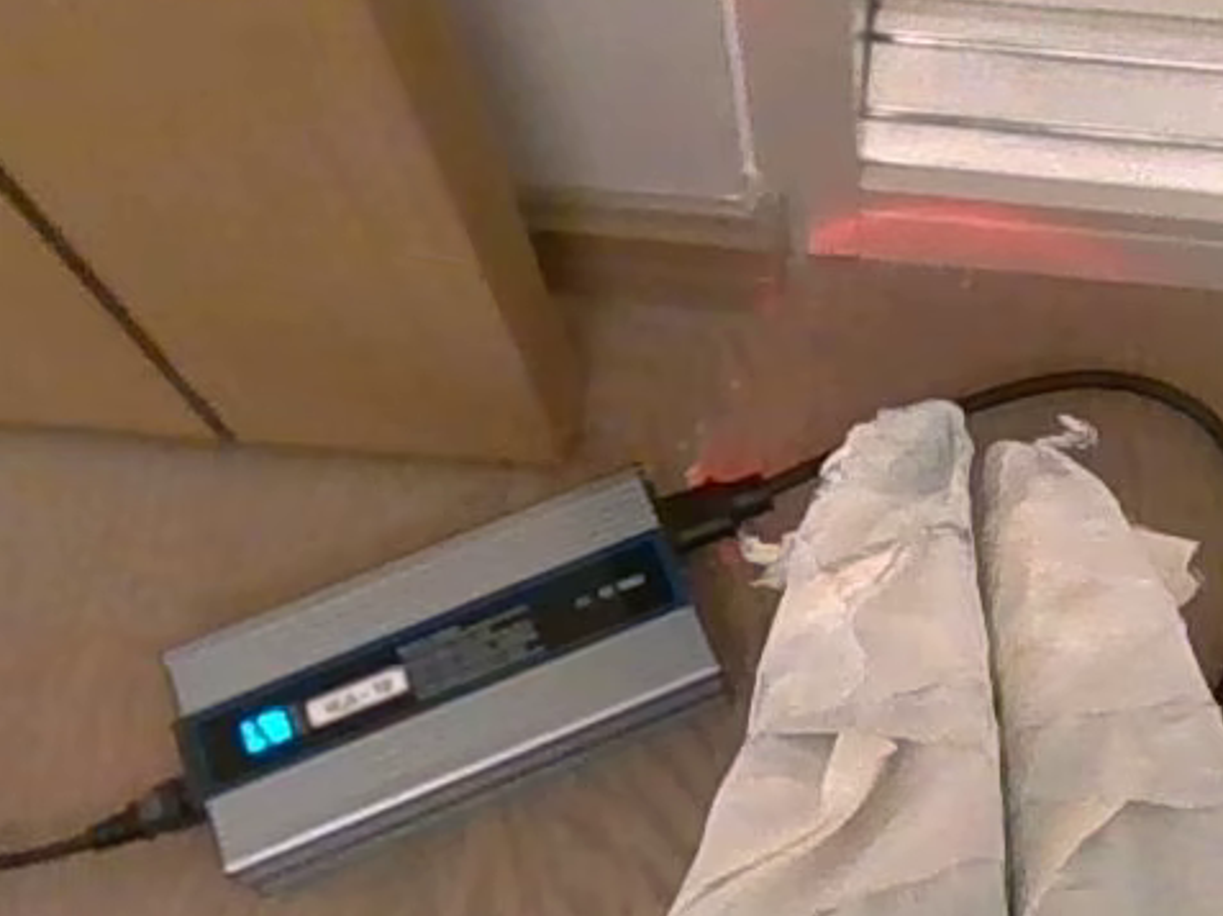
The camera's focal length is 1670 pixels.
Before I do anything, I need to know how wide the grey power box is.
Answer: For the grey power box, the width is 106 mm.
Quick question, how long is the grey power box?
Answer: Along its longest axis, the grey power box measures 223 mm.
